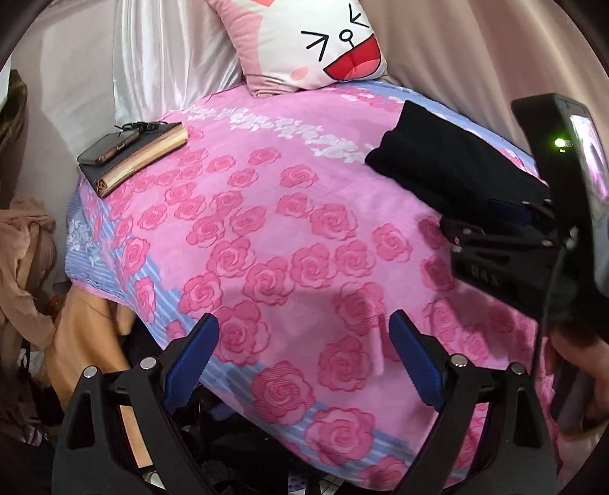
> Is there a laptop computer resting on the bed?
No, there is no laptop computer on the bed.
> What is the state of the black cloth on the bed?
Folded
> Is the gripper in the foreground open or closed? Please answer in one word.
Open
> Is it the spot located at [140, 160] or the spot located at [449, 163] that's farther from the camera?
spot located at [140, 160]
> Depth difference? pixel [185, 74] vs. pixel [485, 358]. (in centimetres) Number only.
23.6
